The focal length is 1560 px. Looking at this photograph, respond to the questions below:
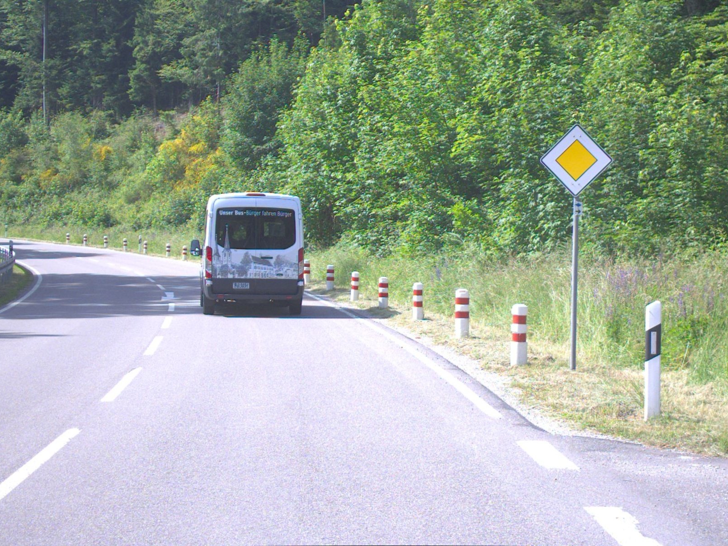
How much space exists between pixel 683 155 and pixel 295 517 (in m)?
21.5

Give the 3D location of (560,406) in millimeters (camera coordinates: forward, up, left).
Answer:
(14060, -1193, -1771)

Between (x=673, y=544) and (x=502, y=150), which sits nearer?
(x=673, y=544)

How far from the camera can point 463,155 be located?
143ft

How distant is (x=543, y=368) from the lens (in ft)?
57.8

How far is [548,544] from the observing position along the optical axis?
311 inches

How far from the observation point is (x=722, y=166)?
28088 millimetres

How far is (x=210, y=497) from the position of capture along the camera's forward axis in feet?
30.7

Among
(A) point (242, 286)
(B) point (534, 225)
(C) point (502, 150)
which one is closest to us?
(A) point (242, 286)

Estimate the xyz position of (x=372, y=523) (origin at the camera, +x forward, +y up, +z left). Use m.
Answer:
(8.54, -1.36, -0.05)

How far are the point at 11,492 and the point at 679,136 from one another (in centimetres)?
2359

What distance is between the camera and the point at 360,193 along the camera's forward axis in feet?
170

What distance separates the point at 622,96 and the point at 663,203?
2.52 metres

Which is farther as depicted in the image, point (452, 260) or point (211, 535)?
point (452, 260)

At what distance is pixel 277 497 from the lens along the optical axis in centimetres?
941

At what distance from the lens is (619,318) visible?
20.9 meters

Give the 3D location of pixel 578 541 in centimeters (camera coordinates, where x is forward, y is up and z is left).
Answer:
(797, -136, -110)

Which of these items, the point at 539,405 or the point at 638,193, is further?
the point at 638,193

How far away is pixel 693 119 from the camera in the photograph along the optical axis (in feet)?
91.1

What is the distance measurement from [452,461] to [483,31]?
34.7 m

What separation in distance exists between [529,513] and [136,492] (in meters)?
2.48

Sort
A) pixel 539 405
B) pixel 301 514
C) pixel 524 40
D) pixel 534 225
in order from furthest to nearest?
pixel 524 40 > pixel 534 225 > pixel 539 405 > pixel 301 514

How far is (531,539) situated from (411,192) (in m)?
35.7
